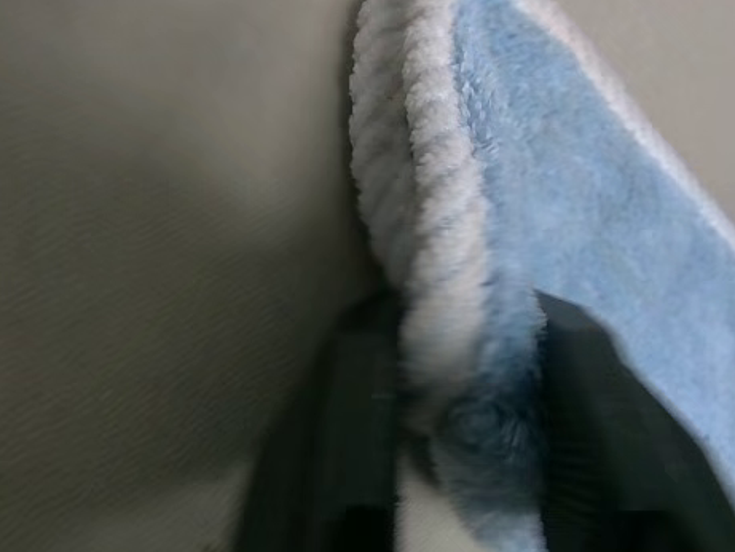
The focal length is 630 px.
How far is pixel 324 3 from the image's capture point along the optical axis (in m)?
0.103

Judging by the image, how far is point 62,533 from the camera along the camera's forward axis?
0.242 ft

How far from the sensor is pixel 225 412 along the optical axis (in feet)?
0.279

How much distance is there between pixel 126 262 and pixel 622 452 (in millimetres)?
62

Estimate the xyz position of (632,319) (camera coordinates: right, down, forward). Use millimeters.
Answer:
(57, 9, 133)

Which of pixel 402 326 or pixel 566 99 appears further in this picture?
pixel 566 99

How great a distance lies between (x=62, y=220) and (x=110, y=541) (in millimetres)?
39

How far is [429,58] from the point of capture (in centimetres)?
9.5

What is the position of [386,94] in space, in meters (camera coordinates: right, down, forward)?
(0.003, -0.028, 0.098)

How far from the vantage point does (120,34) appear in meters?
0.082

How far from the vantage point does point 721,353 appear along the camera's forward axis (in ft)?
0.530

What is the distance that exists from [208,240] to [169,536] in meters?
0.038

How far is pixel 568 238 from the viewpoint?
0.399 feet

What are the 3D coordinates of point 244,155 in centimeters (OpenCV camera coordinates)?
(-1.8, -1.7, 9.1)

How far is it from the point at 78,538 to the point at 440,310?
50 mm

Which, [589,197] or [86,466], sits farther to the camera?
[589,197]

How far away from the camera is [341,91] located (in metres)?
0.102

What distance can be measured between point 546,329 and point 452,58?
0.156 ft

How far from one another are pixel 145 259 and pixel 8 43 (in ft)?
0.097

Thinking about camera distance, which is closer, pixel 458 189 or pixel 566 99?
pixel 458 189

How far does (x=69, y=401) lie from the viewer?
0.075 m
